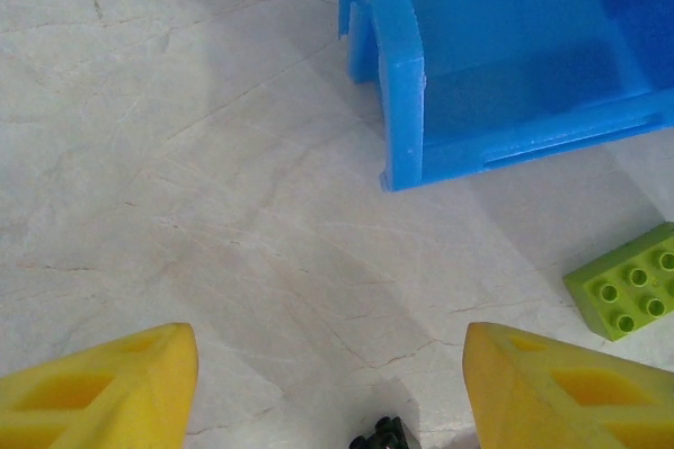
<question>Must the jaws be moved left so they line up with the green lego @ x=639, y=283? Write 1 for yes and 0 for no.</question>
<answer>0</answer>
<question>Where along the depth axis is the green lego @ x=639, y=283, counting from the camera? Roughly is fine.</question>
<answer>0.21 metres</answer>
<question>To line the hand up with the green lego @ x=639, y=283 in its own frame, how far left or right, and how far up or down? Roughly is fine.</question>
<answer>right 0.15 metres, down 0.06 metres</answer>
